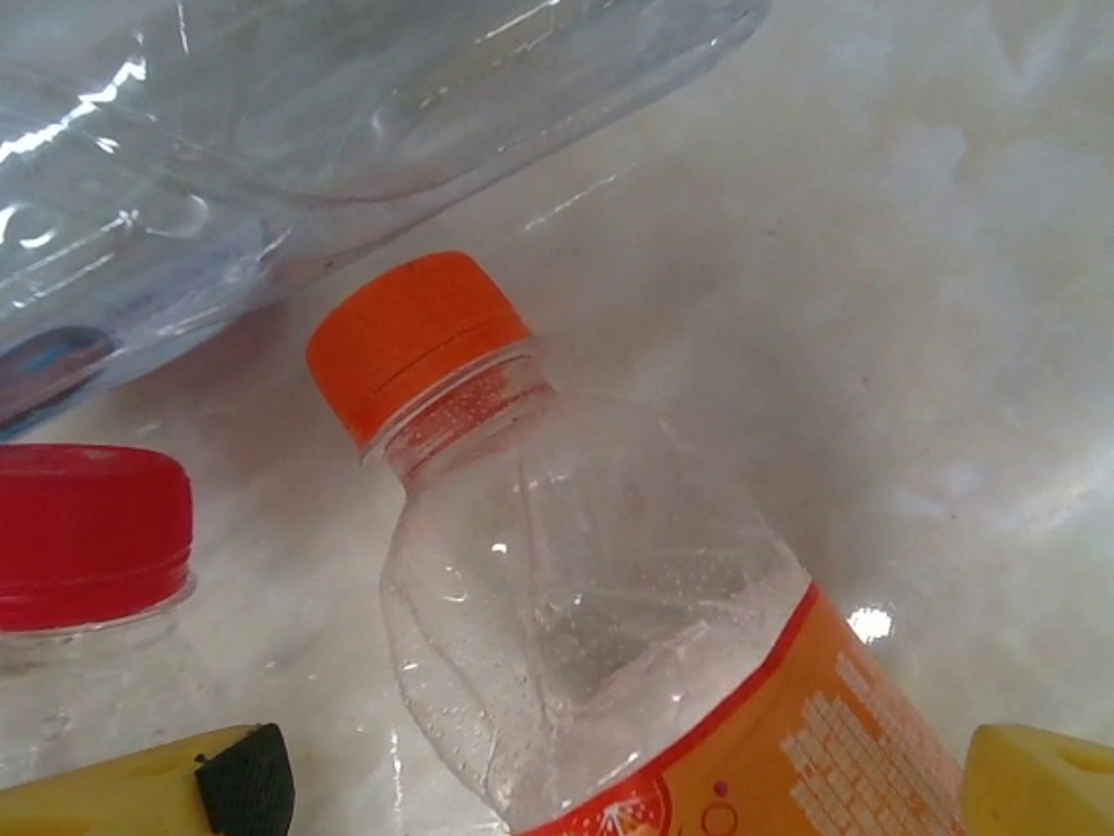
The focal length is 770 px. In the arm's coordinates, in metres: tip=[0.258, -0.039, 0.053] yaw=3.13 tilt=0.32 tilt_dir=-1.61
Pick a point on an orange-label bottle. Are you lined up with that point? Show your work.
Orange-label bottle: pixel (642, 671)
Where the gripper would land: (627, 763)
Gap right in the picture: about 0.002 m
Gap up in the picture: about 0.011 m
Picture right, in the arm's axes = (cos(yaw), sin(yaw)) = (cos(3.13), sin(3.13)) = (-1.000, 0.012)
Picture up, in the arm's axes = (-sin(yaw), cos(yaw)) = (-0.012, -1.000)
Move = gap right * picture right + gap up * picture up = 0.002 * (-1.000, 0.012) + 0.011 * (-0.012, -1.000) = (-0.002, -0.011) m
Goal = tip + move = (0.258, -0.039) + (-0.002, -0.011) = (0.256, -0.050) m
Distance to move = sqrt((-0.002)^2 + (-0.011)^2) = 0.011 m
Lined up (within 0.02 m)? 0.011 < 0.02, so yes
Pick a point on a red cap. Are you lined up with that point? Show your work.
Red cap: pixel (88, 535)
Where the gripper would land: (627, 763)
Gap right in the picture: about -0.069 m
Gap up in the picture: about 0.027 m
Picture right, in the arm's axes = (cos(yaw), sin(yaw)) = (cos(3.13), sin(3.13)) = (-1.000, 0.012)
Picture up, in the arm's axes = (-sin(yaw), cos(yaw)) = (-0.012, -1.000)
Move = gap right * picture right + gap up * picture up = -0.069 * (-1.000, 0.012) + 0.027 * (-0.012, -1.000) = (0.069, -0.028) m
Goal = tip + move = (0.258, -0.039) + (0.069, -0.028) = (0.327, -0.067) m
Distance to move = sqrt(0.069^2 + (-0.028)^2) = 0.074 m
Lined up (within 0.02 m)? 0.074 >= 0.02, so no
